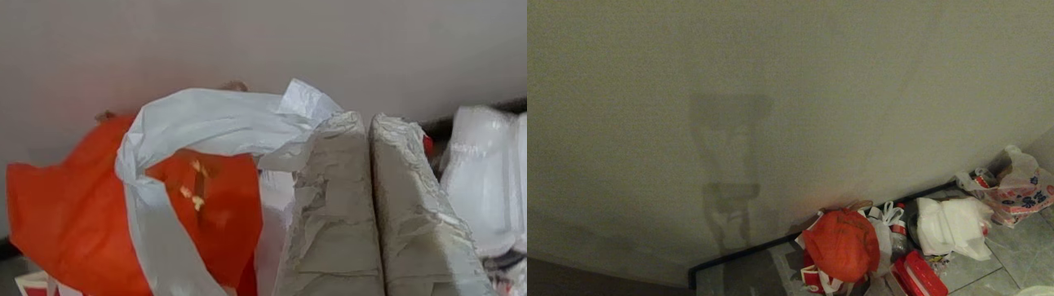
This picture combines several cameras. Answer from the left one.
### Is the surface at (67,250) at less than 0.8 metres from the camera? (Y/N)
Y

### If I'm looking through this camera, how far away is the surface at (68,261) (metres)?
0.505 metres

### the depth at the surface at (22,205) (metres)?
0.518 metres

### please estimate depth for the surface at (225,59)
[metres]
0.603 metres

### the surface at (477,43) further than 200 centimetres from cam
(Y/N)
N

